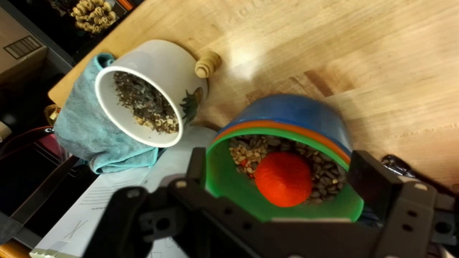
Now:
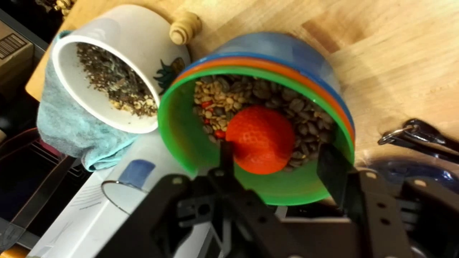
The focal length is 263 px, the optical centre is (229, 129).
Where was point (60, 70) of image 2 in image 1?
[98, 89]
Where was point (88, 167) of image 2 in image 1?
[95, 170]
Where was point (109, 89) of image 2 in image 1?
[135, 106]
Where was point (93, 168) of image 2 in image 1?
[100, 171]
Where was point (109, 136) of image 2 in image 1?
[122, 144]
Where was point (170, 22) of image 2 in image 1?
[195, 57]
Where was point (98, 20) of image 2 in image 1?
[137, 53]
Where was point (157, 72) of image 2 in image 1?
[183, 100]
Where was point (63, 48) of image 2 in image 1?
[105, 73]
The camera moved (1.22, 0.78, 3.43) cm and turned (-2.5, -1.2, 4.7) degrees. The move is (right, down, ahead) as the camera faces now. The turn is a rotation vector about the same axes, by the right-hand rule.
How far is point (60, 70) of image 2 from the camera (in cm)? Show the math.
In image 1: (98, 89)
Lens distortion: small
Corrected for the turn = (98, 89) rotated by (2.5, 1.2, -4.7) degrees = (101, 88)
Disparity in x = 101 - 60 = 41 px
Pixels from centre = 101 - 229 = -128 px
Depth = (focal length · move right - pixels from centre · move ahead) / disparity = (263 · 1.22 - (-128) · 3.43) / 41 = (320.86 - (-439.04)) / 41 = 759.9 / 41 = 18.5 cm
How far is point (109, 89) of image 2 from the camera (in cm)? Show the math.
In image 1: (135, 106)
Lens distortion: small
Corrected for the turn = (135, 106) rotated by (2.5, 1.2, -4.7) degrees = (139, 102)
Disparity in x = 139 - 109 = 30 px
Pixels from centre = 139 - 229 = -90 px
Depth = (focal length · move right - pixels from centre · move ahead) / disparity = (263 · 1.22 - (-90) · 3.43) / 30 = (320.86 - (-308.7)) / 30 = 629.56 / 30 = 21.0 cm
